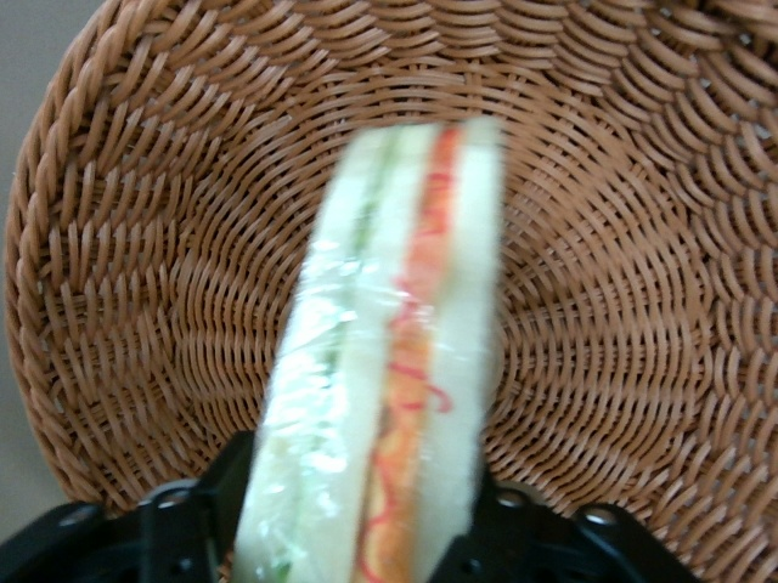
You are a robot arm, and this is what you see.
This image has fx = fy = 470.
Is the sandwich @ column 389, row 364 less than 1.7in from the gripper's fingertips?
no
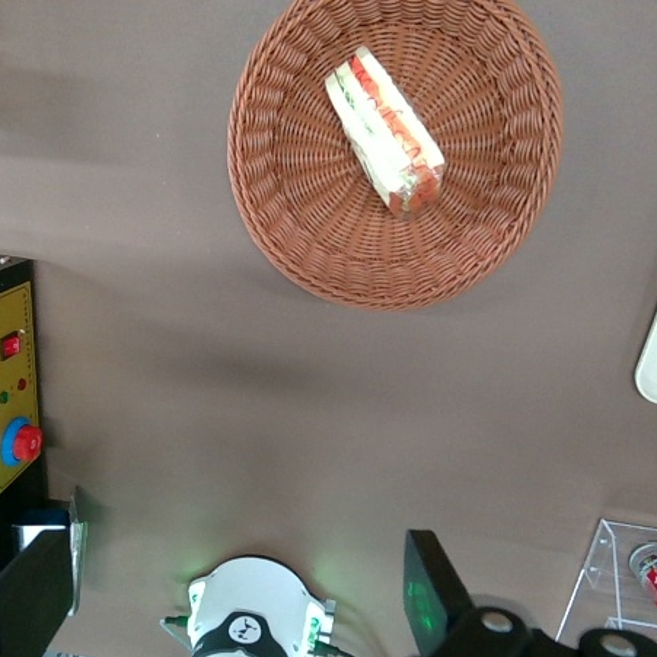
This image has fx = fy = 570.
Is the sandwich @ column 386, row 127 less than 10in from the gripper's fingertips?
no
